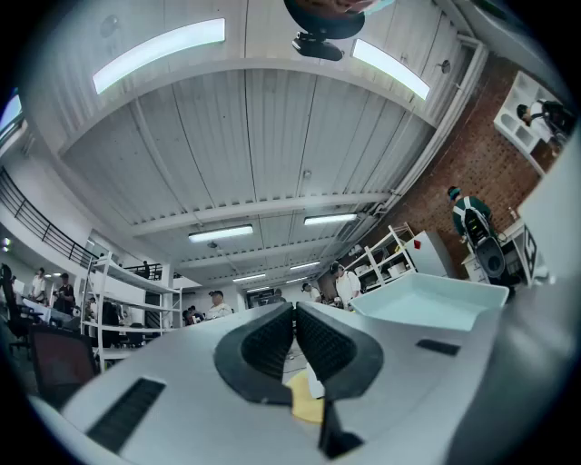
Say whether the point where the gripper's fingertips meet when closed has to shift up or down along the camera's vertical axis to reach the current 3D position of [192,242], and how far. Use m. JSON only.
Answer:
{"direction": "down", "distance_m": 0.187}

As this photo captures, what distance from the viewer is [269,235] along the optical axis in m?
3.648

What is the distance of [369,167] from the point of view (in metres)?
2.337

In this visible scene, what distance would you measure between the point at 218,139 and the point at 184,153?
497 millimetres

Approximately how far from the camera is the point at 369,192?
3022 mm

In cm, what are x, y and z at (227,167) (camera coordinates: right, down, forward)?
(-94.1, -94.7, 174.7)

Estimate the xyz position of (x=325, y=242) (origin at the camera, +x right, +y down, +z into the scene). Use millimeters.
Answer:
(1107, 327, 4597)

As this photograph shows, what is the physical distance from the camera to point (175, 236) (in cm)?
262.0

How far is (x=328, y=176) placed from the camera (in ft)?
7.747

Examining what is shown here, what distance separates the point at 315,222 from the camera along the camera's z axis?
2.845 metres

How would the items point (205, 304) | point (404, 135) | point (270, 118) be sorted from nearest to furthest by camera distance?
point (270, 118), point (404, 135), point (205, 304)

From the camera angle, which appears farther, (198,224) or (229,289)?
(229,289)

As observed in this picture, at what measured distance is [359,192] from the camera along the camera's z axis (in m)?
2.936

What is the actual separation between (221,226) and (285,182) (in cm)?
170.2

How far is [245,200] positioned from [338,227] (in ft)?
9.735

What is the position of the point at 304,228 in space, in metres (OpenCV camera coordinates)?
(0.320, -0.138, 3.774)

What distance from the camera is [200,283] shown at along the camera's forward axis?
4.979 m

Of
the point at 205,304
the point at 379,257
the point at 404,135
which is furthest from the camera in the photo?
the point at 205,304

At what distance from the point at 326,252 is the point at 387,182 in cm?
342.4

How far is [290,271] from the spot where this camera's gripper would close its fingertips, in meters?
5.532

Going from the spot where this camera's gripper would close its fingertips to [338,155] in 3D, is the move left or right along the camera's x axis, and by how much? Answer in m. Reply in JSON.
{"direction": "right", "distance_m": 0.731}

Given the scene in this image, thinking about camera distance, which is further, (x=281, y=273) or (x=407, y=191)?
(x=281, y=273)

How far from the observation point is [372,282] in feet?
12.175

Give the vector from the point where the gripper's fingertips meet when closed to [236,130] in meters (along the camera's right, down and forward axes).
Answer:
(-0.691, -1.303, 1.249)

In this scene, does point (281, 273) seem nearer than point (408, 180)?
No

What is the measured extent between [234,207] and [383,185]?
11.121 feet

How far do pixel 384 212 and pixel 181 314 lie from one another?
5.675 m
